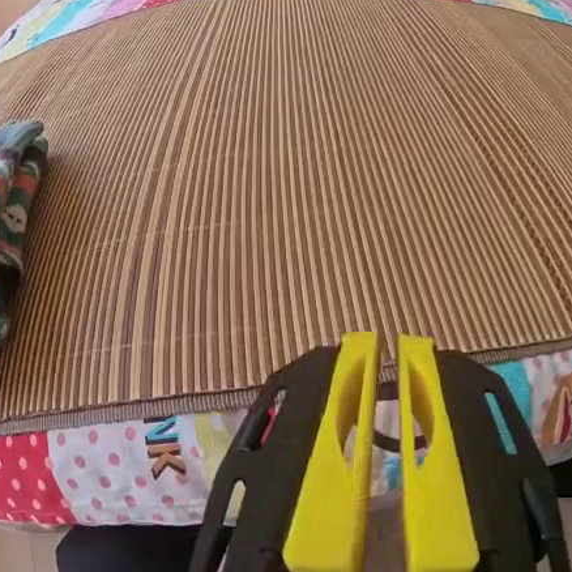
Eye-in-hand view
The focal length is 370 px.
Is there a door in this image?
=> no
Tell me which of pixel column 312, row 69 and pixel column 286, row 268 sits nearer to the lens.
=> pixel column 286, row 268
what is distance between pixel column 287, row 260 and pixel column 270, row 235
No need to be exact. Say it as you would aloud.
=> three centimetres
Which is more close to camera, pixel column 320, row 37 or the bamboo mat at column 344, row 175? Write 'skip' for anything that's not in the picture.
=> the bamboo mat at column 344, row 175
